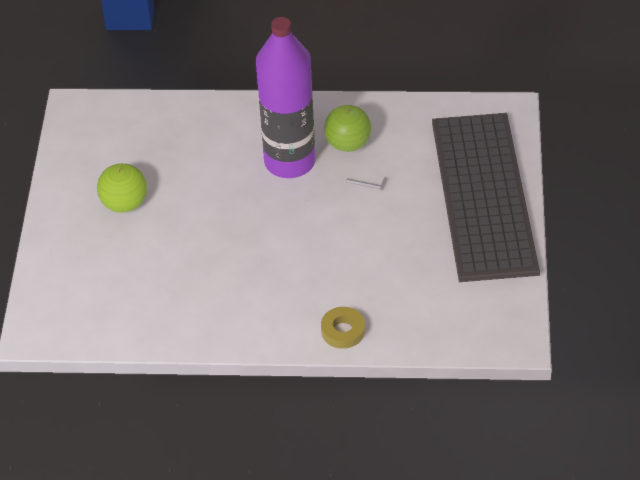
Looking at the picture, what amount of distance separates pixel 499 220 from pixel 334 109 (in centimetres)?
34.6

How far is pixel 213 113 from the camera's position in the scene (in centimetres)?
321.0

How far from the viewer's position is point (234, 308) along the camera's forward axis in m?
2.925

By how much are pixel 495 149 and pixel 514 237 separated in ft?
0.647

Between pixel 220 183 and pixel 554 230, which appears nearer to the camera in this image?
pixel 220 183

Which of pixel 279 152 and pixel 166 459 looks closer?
pixel 279 152

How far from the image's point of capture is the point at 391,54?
14.396 feet

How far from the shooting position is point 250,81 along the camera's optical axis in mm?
4343

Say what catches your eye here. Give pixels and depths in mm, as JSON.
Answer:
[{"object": "keyboard", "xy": [484, 198], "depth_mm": 3038}]

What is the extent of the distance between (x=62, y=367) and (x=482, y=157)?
30.91 inches

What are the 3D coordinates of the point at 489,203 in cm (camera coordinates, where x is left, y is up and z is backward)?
(-27.8, 6.0, -303.0)

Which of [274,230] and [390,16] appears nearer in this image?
[274,230]

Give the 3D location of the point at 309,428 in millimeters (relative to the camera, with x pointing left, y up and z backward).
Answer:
(21, -377, -3691)

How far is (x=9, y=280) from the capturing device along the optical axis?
3.968 meters

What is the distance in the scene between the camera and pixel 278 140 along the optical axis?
303.7cm

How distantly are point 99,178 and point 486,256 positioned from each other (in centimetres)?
64.7

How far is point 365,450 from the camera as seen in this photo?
3.652 meters

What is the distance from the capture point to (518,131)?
124.33 inches
